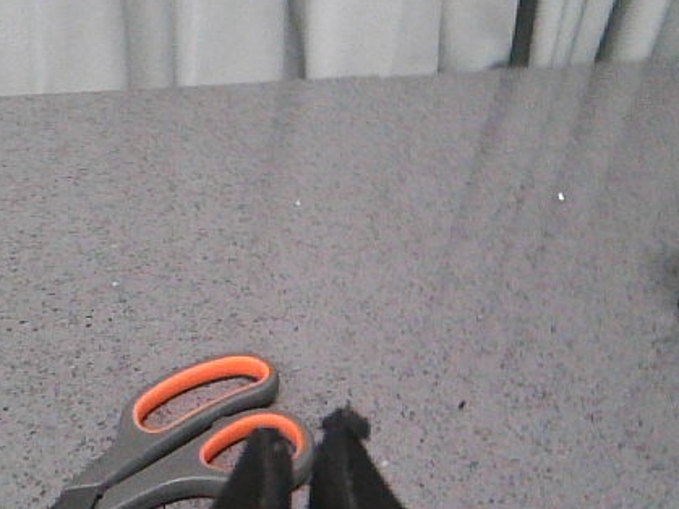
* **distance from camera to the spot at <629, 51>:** 33.4 inches
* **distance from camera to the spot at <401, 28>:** 26.7 inches
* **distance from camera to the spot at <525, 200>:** 21.4 inches
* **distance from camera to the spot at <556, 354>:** 16.2 inches
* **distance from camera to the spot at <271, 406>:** 14.2 inches
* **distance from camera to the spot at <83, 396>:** 13.8 inches
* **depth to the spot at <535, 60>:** 31.3 inches
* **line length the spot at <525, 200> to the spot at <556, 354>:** 6.3 inches
